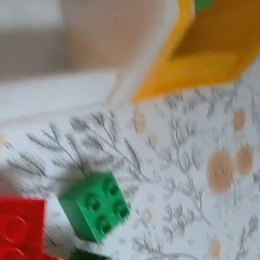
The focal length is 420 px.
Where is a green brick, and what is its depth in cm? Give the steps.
Position in the image: (96, 205)
Opposite edges: (69, 222), (122, 193)
Span in pixels = sqrt((122 - 69)^2 + (222 - 193)^2) = 60 px
Actual span: about 3.7 cm
Distance = focal length * actual span / span in pixels = 420 * 3.7 / 60 = 25.9 cm
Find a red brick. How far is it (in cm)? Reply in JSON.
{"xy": [9, 243], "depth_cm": 20.8}
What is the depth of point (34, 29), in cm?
23.4
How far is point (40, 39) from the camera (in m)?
0.24
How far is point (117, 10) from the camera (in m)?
0.22
